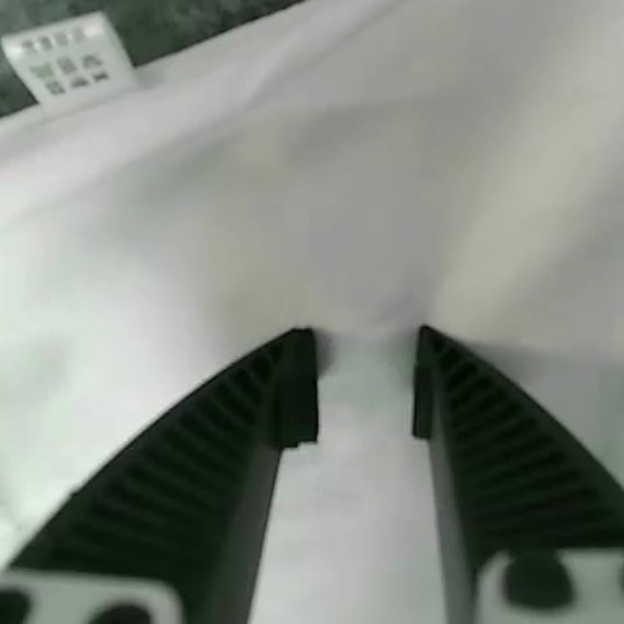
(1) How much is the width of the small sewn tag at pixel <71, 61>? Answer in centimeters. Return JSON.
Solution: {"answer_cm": 1.9}
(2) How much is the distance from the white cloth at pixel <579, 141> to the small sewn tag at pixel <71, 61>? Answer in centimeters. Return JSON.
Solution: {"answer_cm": 9.5}
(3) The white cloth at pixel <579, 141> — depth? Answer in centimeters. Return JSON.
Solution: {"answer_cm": 14.2}
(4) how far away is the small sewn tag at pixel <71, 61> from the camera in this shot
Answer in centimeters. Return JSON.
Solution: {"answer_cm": 13.3}
